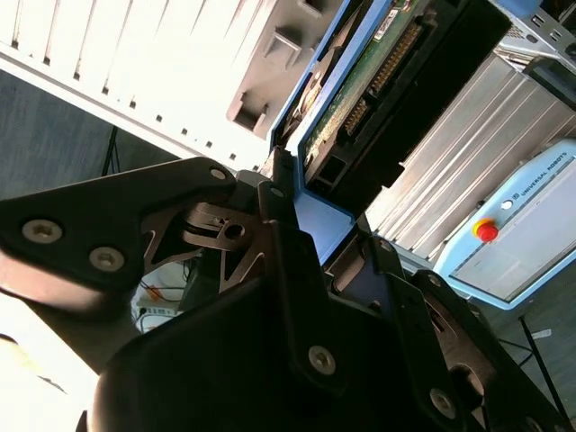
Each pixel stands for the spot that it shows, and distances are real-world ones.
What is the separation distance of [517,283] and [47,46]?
33.03 inches

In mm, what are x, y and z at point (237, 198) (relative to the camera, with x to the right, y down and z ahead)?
(-16, -5, 112)

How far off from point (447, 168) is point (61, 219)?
578mm

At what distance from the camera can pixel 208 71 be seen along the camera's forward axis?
48.4 centimetres

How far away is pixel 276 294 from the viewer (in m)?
0.078

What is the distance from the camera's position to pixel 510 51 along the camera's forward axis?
40.7 cm

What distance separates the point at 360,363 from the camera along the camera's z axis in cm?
7.8

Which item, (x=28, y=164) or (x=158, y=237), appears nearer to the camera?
(x=158, y=237)

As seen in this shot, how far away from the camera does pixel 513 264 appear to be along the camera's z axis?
61.9 centimetres

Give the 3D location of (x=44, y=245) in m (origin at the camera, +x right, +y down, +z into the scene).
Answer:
(-0.045, 0.006, 0.065)

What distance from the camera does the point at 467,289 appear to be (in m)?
0.641

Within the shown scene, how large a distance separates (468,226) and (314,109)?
493 mm

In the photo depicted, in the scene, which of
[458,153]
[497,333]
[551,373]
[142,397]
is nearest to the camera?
[142,397]

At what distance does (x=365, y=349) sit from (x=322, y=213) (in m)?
0.060

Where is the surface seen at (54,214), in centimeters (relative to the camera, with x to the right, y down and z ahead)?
(-4.7, 0.0, 7.1)

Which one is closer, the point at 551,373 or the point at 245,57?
the point at 245,57

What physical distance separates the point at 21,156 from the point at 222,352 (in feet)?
5.609

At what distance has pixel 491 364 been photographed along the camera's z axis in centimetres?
9.6

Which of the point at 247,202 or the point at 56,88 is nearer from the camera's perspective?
the point at 247,202

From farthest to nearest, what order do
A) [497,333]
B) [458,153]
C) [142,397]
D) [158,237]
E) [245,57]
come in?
[497,333] > [458,153] > [245,57] > [158,237] > [142,397]

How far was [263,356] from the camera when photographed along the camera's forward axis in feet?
0.224

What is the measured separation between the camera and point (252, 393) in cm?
6.1

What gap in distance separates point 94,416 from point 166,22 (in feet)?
1.651
